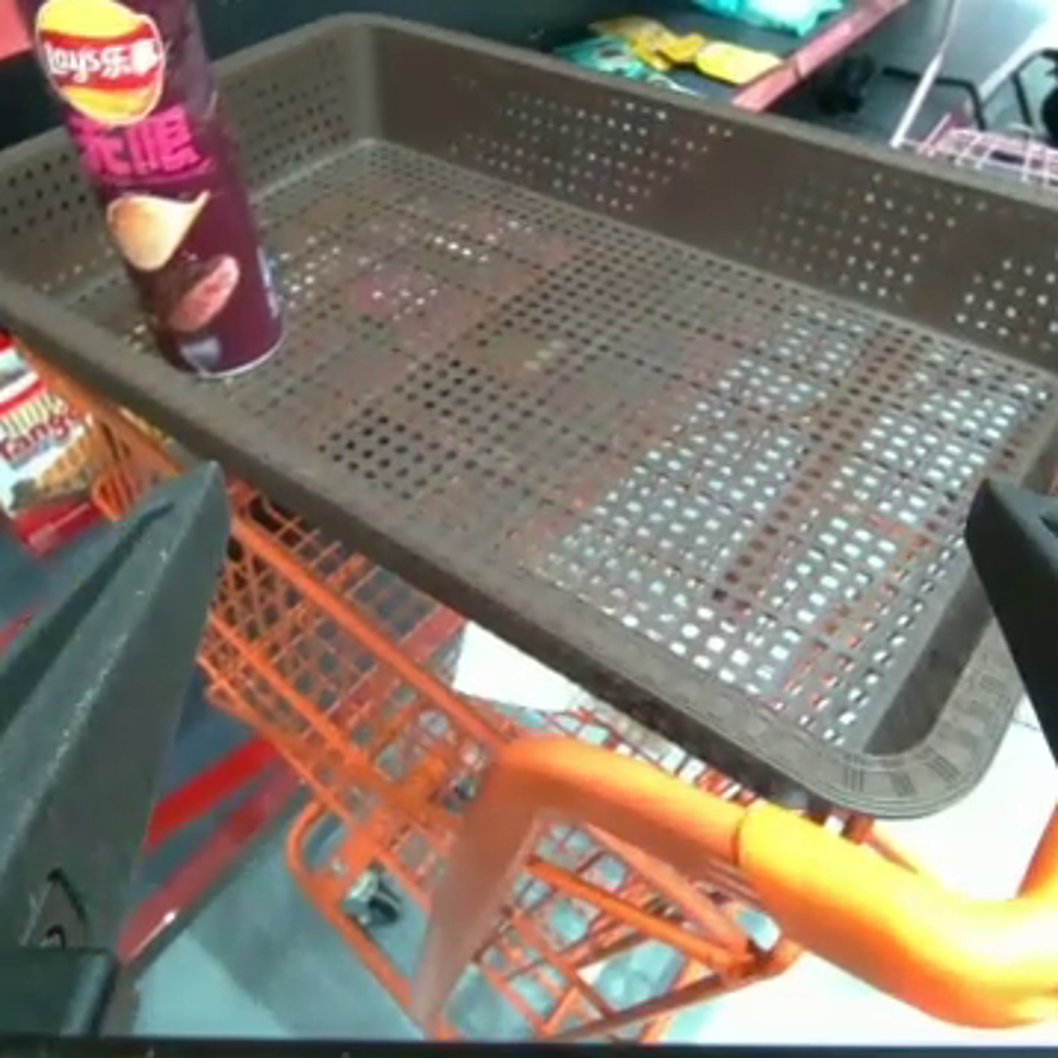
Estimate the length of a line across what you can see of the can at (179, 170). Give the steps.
True size: about 6.2 cm
Endpoints: (99, 195), (234, 153)
Size in pixels = sqrt((234 - 99)^2 + (195 - 153)^2) = 141 px
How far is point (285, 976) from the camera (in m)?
0.983
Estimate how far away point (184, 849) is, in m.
1.052
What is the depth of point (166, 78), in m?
0.395
